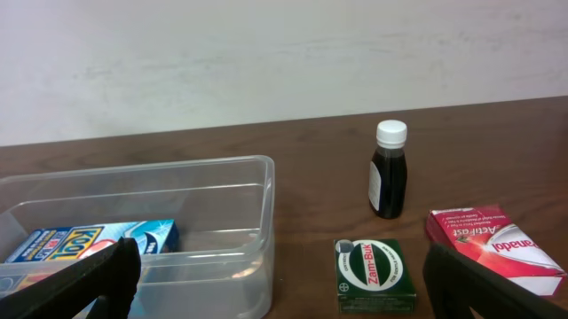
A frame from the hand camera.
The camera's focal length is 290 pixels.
Question: Bucketing x into two bins where bin 0 is the right half, which does the green Zam-Buk box seen at (x=375, y=288) fall in, column 0 or column 1?
Answer: column 0

Question: Does the left half of the photo contain more or less of the dark bottle seen at (x=387, y=175) than the right half?
Answer: less

Question: When listing objects in order starting from the image's right edge, does the white cap seen at (x=391, y=128) come before or after the gripper?
Answer: before

Question: Splitting the photo down the middle, which half would be safe to throw away if the green Zam-Buk box seen at (x=375, y=288) is needed, right or left?
Answer: left

